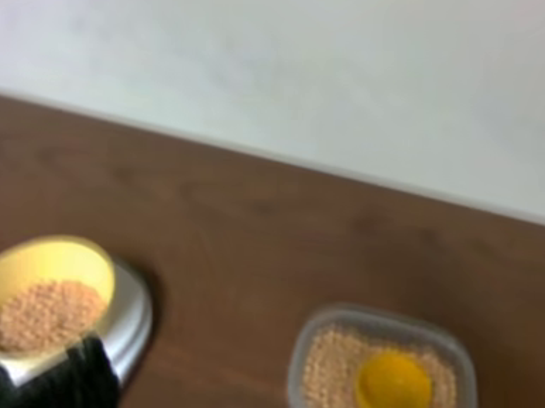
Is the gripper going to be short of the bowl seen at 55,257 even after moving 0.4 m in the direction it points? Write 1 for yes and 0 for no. 0
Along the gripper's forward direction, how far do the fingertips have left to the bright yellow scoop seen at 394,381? 0.229 m
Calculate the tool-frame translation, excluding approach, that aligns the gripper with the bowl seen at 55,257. 0.259 m left, 0.147 m down
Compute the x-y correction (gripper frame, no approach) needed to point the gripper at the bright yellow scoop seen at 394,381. 0.055 m right, 0.229 m down
